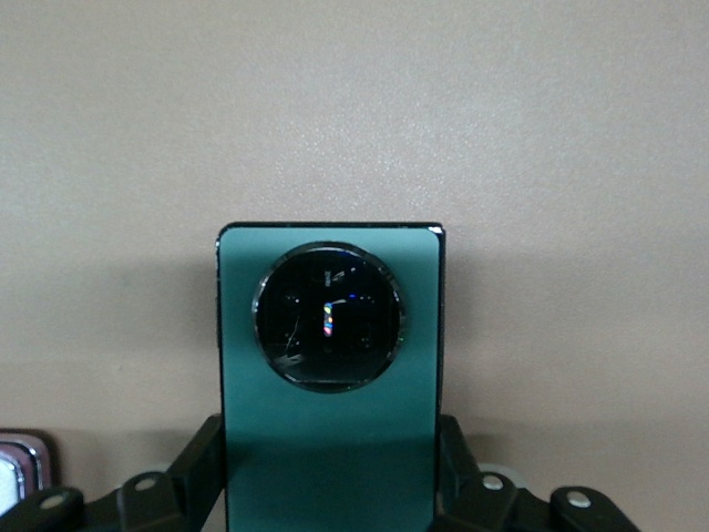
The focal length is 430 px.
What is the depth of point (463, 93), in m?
0.137
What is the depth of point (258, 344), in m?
0.128
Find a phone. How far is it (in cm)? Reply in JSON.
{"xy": [330, 307], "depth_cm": 12.7}
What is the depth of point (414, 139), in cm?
13.8
